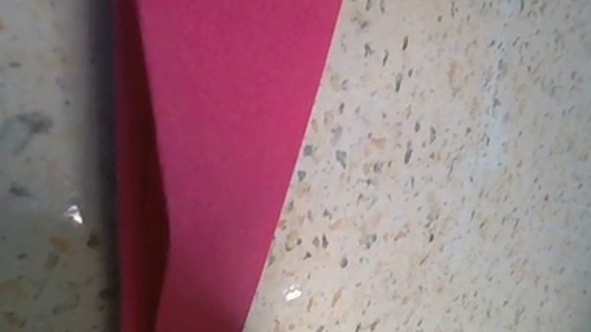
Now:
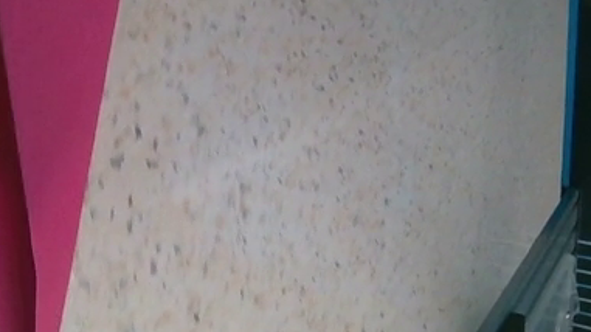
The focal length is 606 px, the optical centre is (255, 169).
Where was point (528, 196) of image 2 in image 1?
out of view
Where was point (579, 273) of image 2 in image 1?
out of view
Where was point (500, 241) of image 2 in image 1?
out of view
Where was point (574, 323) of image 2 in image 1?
out of view
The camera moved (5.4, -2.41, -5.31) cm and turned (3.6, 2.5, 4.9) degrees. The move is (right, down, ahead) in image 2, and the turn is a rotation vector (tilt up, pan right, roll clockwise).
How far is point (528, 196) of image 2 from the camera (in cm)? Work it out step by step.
Match in image 1: out of view, so can't triangulate
Depth by eye ~ 48.2 cm
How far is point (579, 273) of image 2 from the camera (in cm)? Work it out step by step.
Match in image 1: out of view, so can't triangulate
Depth by eye ~ 66.9 cm
